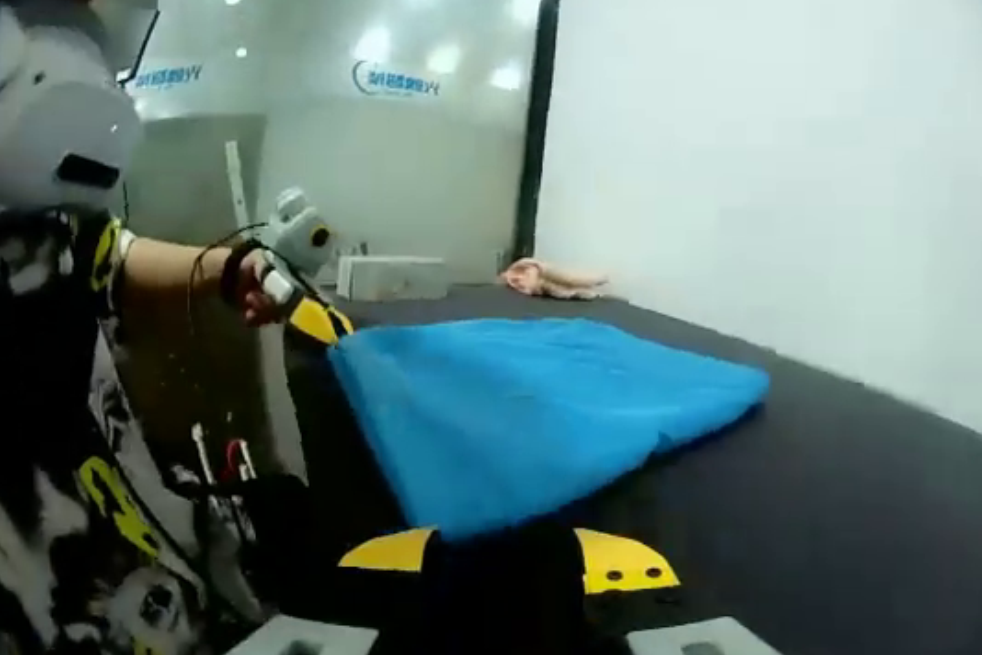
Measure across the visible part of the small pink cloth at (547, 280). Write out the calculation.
Real size ≈ 21.2 cm
Edges: (505, 270), (598, 293)
Apparent size = √((598 − 505)² + (293 − 270)²) = 96 px
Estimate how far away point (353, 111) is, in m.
0.79
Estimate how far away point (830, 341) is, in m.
0.47
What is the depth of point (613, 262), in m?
0.89
